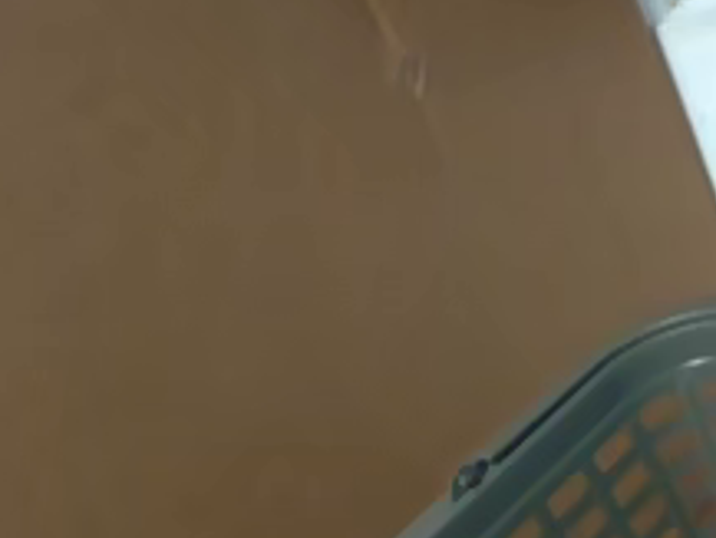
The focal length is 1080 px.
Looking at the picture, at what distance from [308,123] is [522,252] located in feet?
0.578

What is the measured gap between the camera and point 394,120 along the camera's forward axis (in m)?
0.652

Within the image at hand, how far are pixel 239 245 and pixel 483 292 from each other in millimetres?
171

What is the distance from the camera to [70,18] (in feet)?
1.808

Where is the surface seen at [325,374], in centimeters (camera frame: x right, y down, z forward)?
(-1.6, 6.1, 62.6)

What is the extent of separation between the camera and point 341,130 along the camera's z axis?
631mm

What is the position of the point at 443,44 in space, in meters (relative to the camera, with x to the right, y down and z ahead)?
(0.055, -0.138, 0.672)

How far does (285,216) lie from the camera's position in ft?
2.006

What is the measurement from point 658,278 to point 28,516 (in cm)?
46.4

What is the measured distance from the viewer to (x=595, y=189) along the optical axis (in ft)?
2.442

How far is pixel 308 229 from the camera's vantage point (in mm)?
621

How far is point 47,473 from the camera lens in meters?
0.545

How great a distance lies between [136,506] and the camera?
567 millimetres

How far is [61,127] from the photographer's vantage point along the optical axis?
54.8 centimetres

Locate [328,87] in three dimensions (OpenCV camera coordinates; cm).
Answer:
(-1.3, -10.2, 62.8)

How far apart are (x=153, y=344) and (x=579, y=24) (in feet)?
1.200
